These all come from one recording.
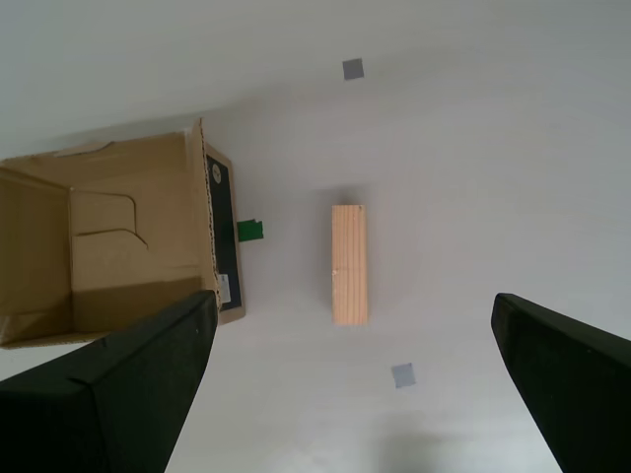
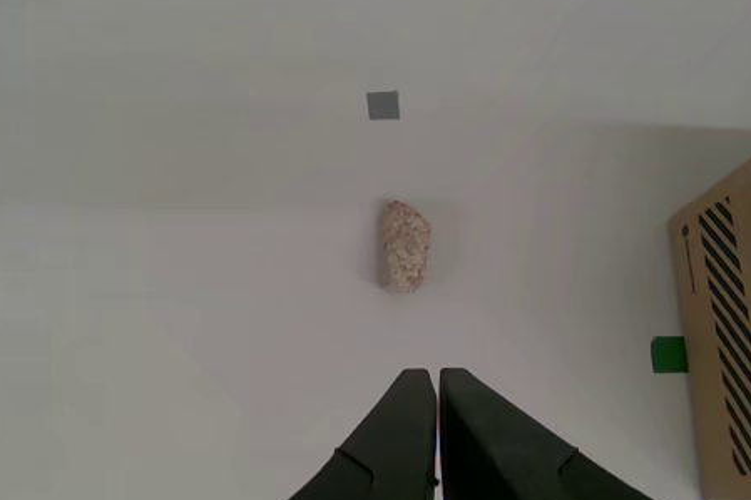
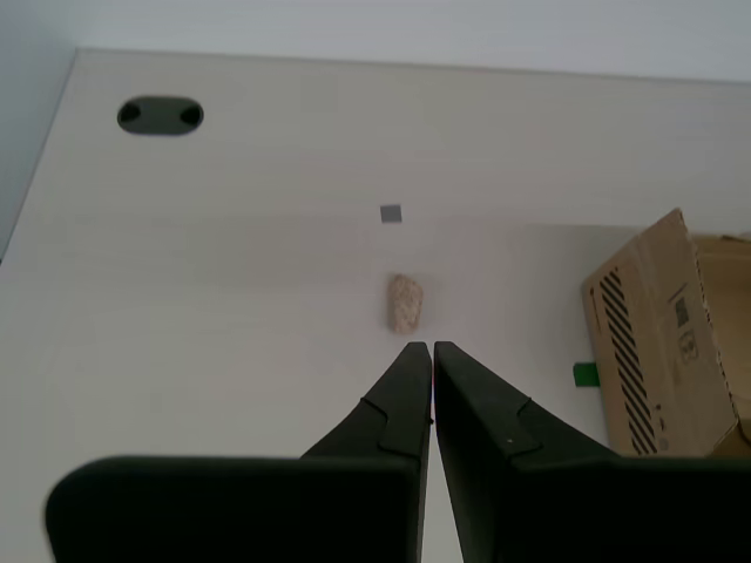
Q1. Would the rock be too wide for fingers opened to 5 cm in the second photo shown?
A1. no

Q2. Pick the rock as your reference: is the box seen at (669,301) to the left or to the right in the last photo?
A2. right

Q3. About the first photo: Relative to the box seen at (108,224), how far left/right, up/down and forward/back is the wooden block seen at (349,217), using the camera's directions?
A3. 31.2 cm to the right, 0.3 cm up and 9.7 cm back

